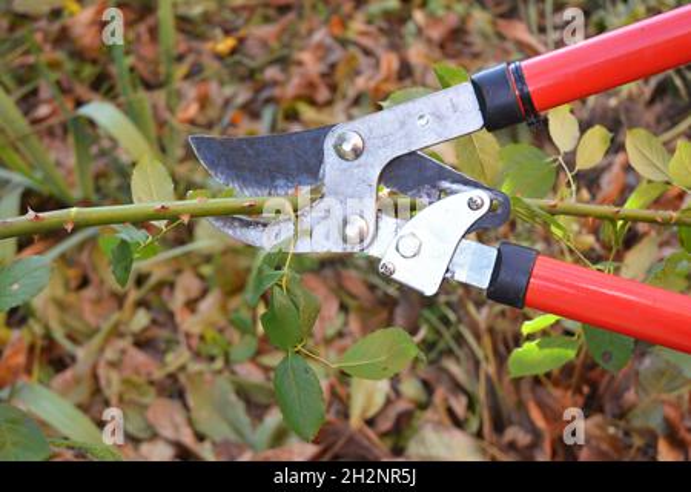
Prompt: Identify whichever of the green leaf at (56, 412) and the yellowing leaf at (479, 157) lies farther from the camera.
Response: green leaf

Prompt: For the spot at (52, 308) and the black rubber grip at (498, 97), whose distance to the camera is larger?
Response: spot at (52, 308)

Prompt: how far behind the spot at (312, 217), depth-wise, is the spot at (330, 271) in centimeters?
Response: 43.0

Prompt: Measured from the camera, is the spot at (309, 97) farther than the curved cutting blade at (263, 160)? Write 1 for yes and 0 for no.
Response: 1

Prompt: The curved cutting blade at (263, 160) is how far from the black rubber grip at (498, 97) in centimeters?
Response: 14.0

